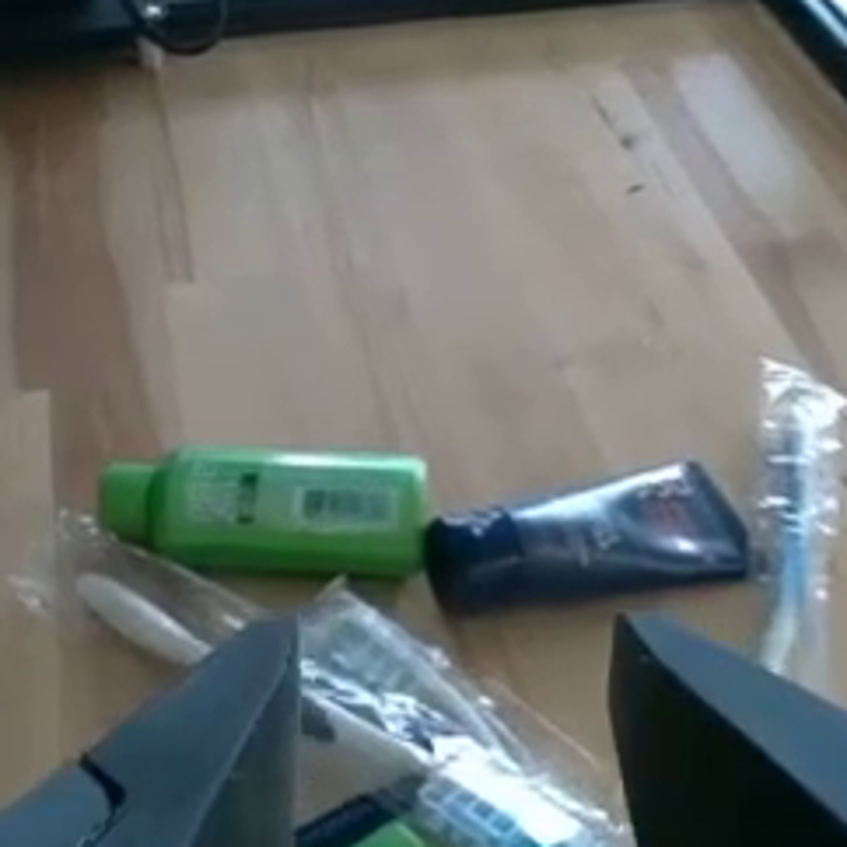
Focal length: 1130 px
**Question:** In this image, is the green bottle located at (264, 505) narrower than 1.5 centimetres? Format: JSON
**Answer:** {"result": false}

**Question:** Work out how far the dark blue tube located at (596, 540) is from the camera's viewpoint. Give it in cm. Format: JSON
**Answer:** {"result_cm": 33.0}

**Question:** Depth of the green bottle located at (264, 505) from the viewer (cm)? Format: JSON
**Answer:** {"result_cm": 32.8}

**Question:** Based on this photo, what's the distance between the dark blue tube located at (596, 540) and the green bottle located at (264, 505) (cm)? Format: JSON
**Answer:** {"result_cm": 9.7}

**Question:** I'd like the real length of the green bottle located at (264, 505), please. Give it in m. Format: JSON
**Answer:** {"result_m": 0.096}

